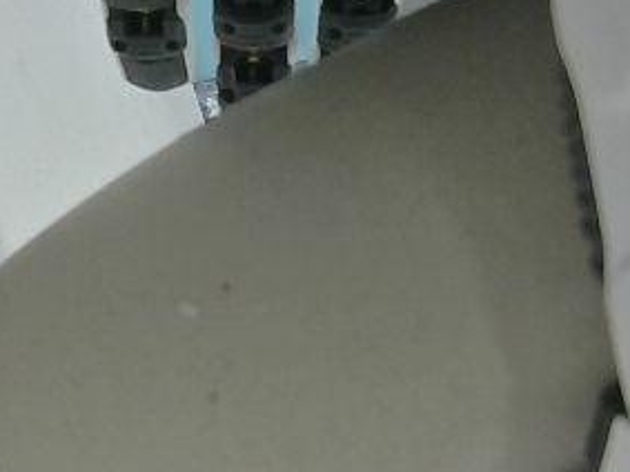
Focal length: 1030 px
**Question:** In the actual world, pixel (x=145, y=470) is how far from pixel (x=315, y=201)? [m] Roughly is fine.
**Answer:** Around 0.04 m

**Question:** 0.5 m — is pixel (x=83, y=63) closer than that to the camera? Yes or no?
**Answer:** Yes

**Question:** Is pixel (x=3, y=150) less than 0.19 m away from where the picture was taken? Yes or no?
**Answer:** No

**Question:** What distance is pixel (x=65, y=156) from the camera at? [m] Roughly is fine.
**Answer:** Around 0.36 m

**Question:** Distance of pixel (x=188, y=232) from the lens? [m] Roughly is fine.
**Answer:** Around 0.12 m

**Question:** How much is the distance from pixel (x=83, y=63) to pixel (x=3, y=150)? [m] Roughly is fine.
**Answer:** Around 0.11 m

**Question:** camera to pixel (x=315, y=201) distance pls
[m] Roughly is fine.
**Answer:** Around 0.11 m

